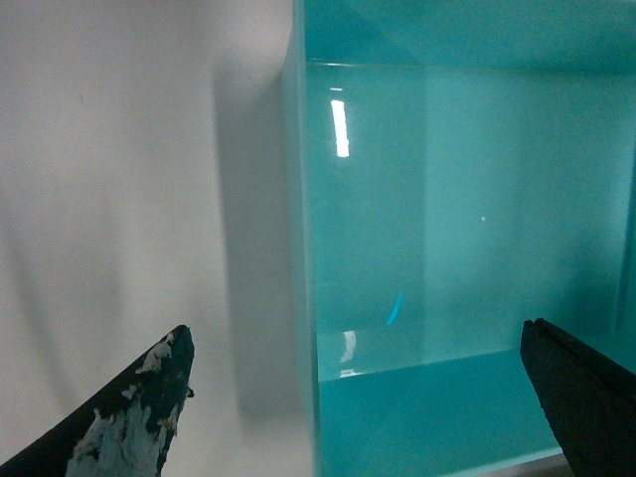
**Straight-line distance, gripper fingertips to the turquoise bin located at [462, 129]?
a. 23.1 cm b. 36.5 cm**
a

